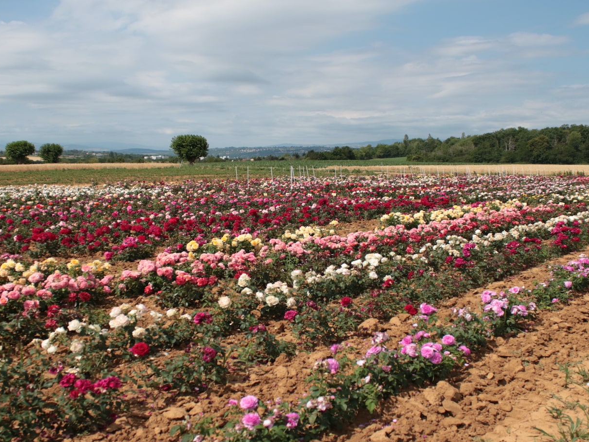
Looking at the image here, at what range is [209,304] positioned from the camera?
566 centimetres

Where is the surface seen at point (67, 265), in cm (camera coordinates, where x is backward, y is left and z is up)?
(-642, 320, -63)

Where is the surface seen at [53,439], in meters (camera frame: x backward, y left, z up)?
(-3.26, 1.74, -1.58)

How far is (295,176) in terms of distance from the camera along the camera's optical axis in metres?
30.0

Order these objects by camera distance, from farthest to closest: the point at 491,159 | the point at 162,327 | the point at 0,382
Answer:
the point at 491,159 → the point at 162,327 → the point at 0,382

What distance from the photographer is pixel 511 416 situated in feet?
12.1

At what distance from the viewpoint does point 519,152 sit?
76.6 m

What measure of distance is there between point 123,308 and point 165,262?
1884 millimetres

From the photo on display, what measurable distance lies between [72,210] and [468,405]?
1127 centimetres

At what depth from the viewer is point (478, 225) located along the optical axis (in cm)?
1027

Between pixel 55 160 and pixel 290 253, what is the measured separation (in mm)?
83112

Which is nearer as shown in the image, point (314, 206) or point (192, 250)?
point (192, 250)

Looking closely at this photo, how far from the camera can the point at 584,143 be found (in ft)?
243

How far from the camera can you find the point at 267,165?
53.7 m

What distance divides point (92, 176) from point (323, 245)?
3084 centimetres

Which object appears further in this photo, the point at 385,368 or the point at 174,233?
the point at 174,233

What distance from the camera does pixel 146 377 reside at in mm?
3898

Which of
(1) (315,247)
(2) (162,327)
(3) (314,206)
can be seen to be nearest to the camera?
(2) (162,327)

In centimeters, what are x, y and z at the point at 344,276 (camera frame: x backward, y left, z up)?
(-599, -63, -71)

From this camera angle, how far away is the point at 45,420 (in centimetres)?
323

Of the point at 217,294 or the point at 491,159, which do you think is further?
the point at 491,159

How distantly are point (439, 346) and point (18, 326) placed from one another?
3.92 metres

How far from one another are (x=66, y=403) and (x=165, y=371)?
2.63ft
